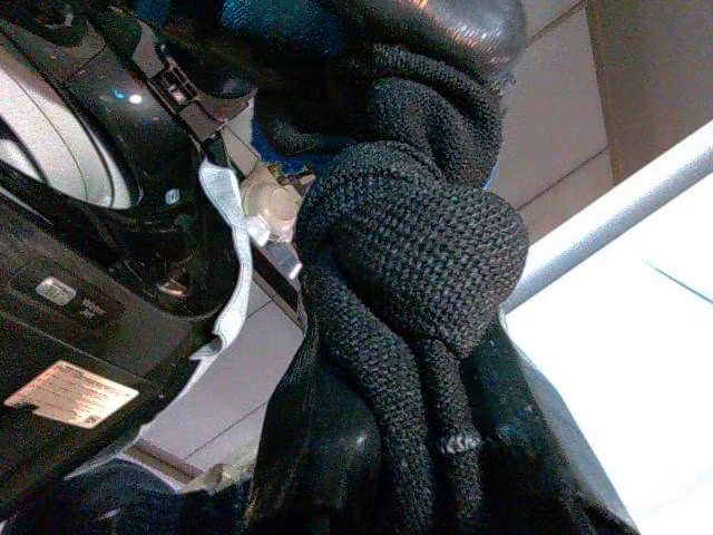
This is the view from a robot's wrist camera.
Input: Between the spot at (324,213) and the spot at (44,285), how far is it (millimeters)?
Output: 251 millimeters
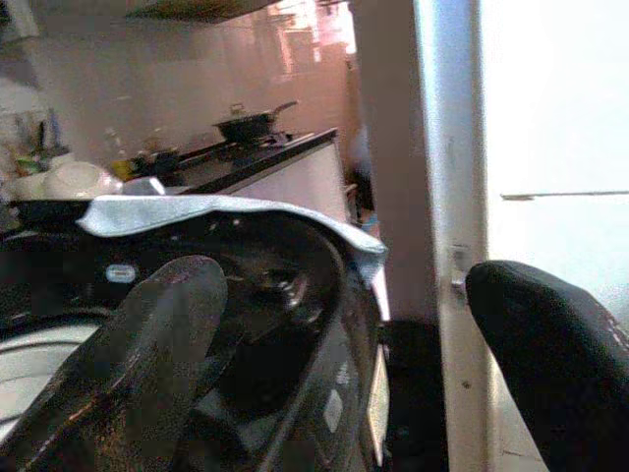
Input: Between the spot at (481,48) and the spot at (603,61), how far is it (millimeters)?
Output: 76 millimeters
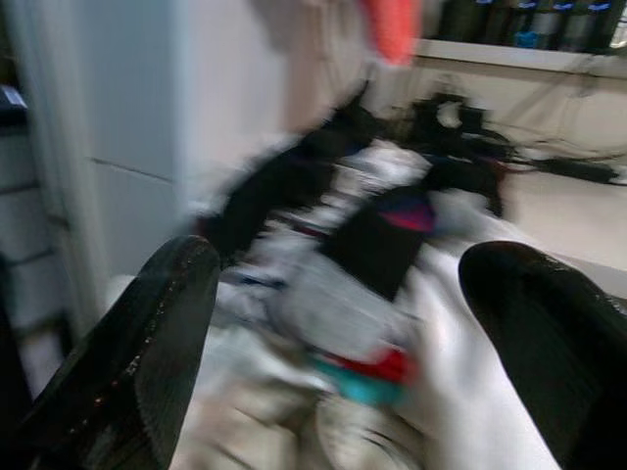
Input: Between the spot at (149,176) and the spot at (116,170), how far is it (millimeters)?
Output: 46 millimeters
